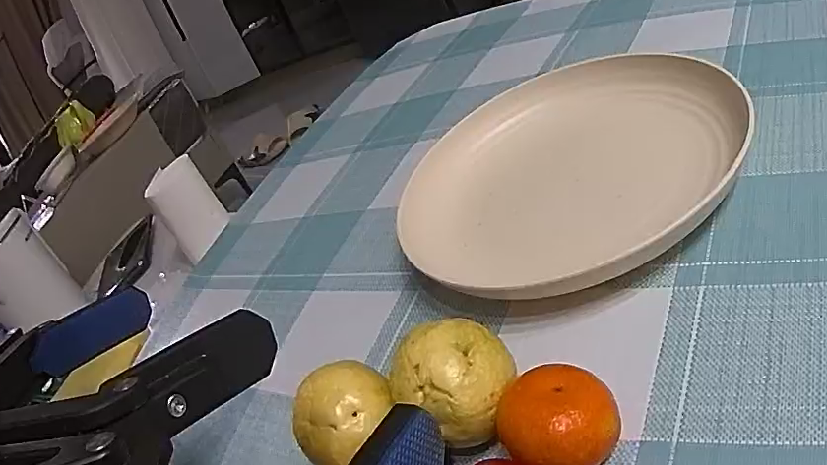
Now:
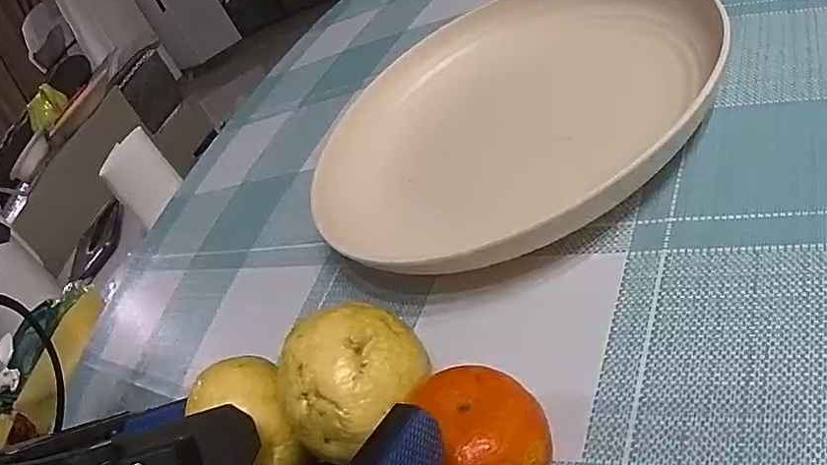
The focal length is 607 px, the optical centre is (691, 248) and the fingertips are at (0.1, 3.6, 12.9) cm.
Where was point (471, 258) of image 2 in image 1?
[545, 287]
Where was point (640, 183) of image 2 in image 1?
[683, 235]
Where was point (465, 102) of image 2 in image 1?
[524, 160]
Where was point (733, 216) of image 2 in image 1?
[755, 261]
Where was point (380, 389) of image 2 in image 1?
[482, 382]
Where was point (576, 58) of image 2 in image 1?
[621, 129]
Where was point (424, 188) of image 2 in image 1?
[493, 229]
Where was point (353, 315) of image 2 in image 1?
[457, 325]
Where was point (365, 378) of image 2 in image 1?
[471, 374]
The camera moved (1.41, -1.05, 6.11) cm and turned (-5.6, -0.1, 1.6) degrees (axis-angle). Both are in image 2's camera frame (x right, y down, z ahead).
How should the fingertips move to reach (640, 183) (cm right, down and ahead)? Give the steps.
In image 1: (683, 235)
Lens distortion: small
Corrected for the turn = (683, 235) rotated by (5.6, 0.1, -1.6) degrees = (683, 176)
Parallax in x = 683 - 640 = 43 px
Pixels from centre = 683 - 691 = -8 px
Depth = (focal length * move right - pixels from centre * move ahead) / parallax = (607 * 1.41 - (-8) * 6.11) / 43 = (855.87 - (-48.88)) / 43 = 904.75 / 43 = 21.0 cm
Right of the camera = (x - centre x) * depth / focal length = (640 - 691) * 21.0 / 607 = -1.8 cm
Down from the camera = (y - centre y) * depth / focal length = (183 - 248) * 21.0 / 607 = -2.2 cm
From the fingertips = (right, down, depth) - fingertips = (-1.8, -2.2, 21.0) - (0.1, 3.6, 12.9) = (-1.9, -5.8, 8.1) cm
Between the fingers? no
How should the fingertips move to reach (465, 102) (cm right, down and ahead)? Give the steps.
In image 1: (524, 160)
Lens distortion: too large to triangulate
Depth ≈ 30.3 cm
Right of the camera ≈ -12.2 cm
Down from the camera ≈ -7.9 cm
From the fingertips = (right, down, depth) - fingertips = (-12.2, -7.9, 30.3) - (0.1, 3.6, 12.9) = (-12.3, -11.5, 17.4) cm
Between the fingers? no
